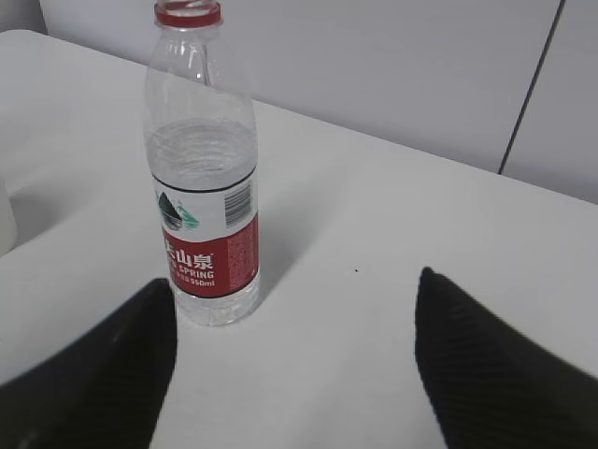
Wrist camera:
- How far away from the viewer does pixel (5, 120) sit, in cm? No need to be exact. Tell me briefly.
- Pixel (5, 120) has a depth from the camera of 55 cm.
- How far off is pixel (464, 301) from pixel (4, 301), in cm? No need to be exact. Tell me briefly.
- The direct distance between pixel (4, 301) and pixel (464, 301) works out to 35 cm.
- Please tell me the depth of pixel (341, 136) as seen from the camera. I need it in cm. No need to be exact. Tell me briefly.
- The camera sees pixel (341, 136) at a depth of 55 cm.
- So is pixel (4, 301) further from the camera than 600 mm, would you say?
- No.
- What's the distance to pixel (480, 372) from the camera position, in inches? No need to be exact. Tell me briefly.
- The estimated depth of pixel (480, 372) from the camera is 3 in.
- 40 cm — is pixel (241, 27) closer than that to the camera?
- No.
